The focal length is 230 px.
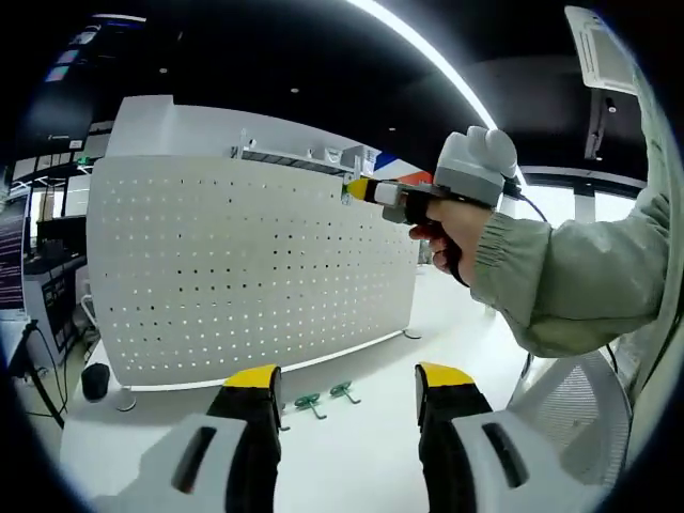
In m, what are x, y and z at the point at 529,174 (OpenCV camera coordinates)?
(4.109, -1.939, 3.524)

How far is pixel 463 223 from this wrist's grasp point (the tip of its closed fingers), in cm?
13.8

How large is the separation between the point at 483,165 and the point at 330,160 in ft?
9.431

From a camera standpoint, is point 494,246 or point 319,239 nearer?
point 494,246

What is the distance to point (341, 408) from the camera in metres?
0.303

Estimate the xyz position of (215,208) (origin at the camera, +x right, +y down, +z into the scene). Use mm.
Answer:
(-186, -75, 279)

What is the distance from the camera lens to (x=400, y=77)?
1.893m

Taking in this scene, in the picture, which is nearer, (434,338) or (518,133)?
(434,338)

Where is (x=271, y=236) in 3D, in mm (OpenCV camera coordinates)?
(-116, -39, 342)

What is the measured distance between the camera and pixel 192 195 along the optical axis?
254 millimetres

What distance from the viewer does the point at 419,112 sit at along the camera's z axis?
257.9 centimetres

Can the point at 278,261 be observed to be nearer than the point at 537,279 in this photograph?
No

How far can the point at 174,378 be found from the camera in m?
0.257

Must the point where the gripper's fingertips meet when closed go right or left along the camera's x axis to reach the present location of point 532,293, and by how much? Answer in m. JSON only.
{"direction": "right", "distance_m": 0.135}

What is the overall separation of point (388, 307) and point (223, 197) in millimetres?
440

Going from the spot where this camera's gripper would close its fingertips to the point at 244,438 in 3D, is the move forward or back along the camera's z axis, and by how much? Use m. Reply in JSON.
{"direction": "back", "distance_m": 0.075}

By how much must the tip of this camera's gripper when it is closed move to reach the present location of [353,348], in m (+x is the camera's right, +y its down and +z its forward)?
(0.020, 0.154, 0.379)

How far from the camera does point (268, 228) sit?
0.336 m

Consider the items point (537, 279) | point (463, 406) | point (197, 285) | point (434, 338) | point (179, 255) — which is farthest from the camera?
point (434, 338)

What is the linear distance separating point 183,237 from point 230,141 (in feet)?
8.988

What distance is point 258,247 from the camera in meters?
0.330

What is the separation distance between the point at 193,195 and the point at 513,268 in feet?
1.216

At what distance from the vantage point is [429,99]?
88.14 inches

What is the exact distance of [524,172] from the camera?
3494 millimetres

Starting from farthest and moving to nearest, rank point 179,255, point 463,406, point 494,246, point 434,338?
1. point 434,338
2. point 179,255
3. point 494,246
4. point 463,406

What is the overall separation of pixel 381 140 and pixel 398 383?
3.870 meters

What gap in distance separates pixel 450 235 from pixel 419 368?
5.06 inches
